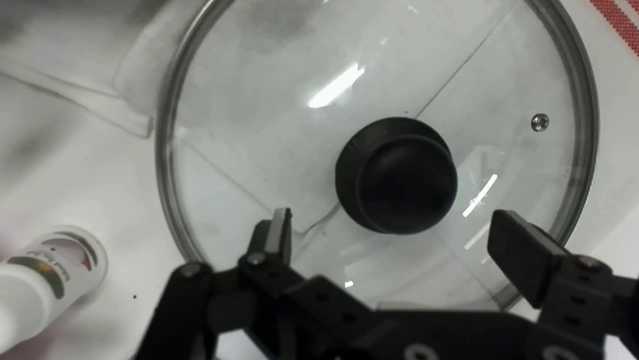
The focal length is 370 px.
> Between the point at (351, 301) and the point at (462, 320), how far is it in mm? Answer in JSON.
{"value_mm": 29}
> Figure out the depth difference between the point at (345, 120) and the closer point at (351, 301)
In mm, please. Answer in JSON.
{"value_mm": 129}
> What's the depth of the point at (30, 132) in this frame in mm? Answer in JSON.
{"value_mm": 216}
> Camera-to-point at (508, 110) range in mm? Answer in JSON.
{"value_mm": 223}
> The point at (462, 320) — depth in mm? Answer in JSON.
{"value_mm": 94}
